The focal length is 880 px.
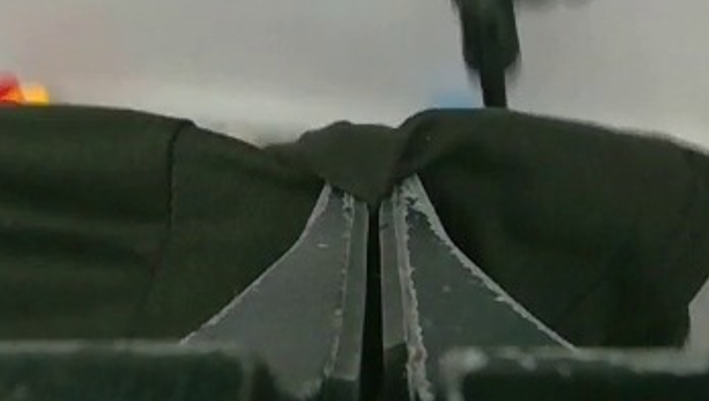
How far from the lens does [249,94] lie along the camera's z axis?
2.412 ft

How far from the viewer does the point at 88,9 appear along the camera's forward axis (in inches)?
27.82

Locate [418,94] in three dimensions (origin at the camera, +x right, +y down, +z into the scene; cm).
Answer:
(5.1, -8.4, 68.6)

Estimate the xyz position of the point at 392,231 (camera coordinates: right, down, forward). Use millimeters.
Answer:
(5, 4, 114)

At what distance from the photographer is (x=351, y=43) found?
663mm

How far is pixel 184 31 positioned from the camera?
27.48 inches

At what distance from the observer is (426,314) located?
8.7cm

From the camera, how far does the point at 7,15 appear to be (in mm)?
738

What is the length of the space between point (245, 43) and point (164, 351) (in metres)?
0.67

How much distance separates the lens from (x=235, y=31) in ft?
2.24

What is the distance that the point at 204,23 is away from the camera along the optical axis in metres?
0.69

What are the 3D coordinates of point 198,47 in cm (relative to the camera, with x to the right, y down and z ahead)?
(-12.5, -12.4, 70.8)

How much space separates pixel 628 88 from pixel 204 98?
35.1cm

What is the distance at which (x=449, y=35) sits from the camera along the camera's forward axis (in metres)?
0.63
